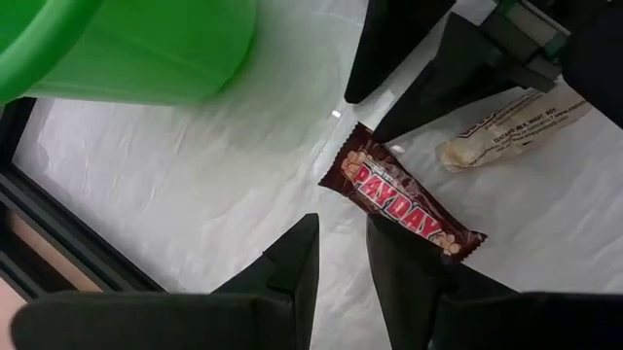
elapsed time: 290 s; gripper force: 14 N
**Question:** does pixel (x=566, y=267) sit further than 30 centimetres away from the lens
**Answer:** No

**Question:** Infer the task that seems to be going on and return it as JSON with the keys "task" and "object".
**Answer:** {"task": "picking up a wrapped bar", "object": "Payday bar"}

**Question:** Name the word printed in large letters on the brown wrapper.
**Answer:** PAYDAY

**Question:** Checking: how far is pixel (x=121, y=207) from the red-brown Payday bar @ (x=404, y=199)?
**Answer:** Approximately 21.6 centimetres.

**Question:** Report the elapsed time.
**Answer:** 290 s

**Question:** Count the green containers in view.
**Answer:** There is one green container.

